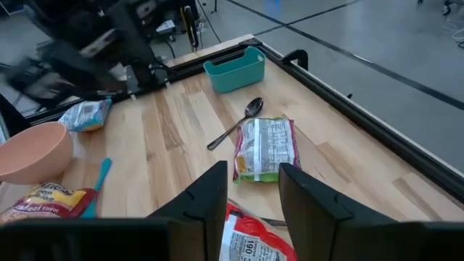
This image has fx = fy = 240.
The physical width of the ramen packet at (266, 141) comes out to 10.7 centimeters.
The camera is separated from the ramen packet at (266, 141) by 39.5 centimeters.
